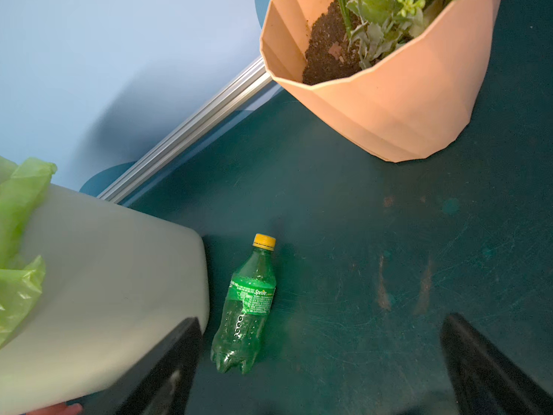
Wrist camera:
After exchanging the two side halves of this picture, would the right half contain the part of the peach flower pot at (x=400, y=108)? no
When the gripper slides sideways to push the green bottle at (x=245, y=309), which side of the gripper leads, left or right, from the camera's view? left
